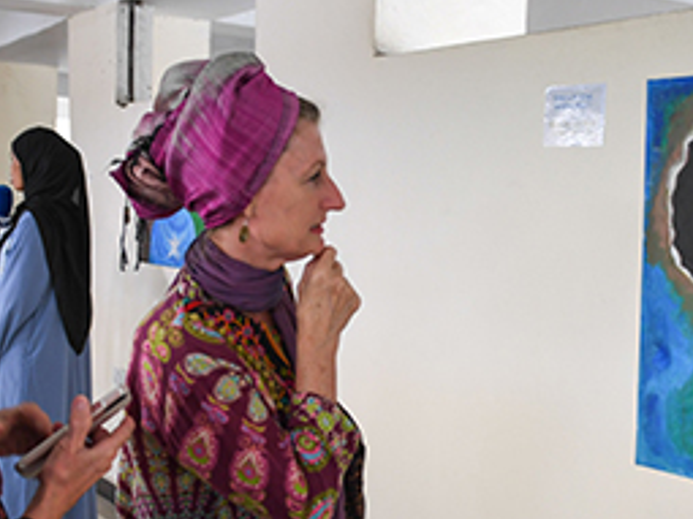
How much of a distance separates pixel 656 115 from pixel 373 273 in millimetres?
1228

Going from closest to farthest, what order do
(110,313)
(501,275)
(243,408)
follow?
(243,408), (501,275), (110,313)

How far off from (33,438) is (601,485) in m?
1.46

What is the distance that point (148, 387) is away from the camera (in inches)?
58.7

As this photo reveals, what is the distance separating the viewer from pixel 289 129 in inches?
62.5

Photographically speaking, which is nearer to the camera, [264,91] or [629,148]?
[264,91]

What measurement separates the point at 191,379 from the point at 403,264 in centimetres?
184

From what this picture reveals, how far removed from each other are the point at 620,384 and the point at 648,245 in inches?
13.3

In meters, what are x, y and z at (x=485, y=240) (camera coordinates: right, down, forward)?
(0.38, -0.05, 2.91)

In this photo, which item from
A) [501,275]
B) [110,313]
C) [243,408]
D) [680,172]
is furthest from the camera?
[110,313]

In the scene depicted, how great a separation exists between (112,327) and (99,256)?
0.39 metres

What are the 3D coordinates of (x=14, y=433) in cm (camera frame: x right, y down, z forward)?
(-45, 24, 152)

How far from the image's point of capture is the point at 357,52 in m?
3.44

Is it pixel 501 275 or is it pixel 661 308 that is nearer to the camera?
pixel 661 308

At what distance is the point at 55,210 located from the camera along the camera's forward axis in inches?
156

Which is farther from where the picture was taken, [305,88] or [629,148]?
[305,88]

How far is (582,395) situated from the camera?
258 centimetres

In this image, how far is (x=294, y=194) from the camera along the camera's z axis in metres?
1.59

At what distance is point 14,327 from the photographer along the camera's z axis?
3.93 meters

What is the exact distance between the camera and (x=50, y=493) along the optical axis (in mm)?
1266

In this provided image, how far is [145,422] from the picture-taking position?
1.50m

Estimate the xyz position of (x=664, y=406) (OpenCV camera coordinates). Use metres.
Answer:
(0.71, 0.33, 2.34)

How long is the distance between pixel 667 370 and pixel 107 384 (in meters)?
3.75
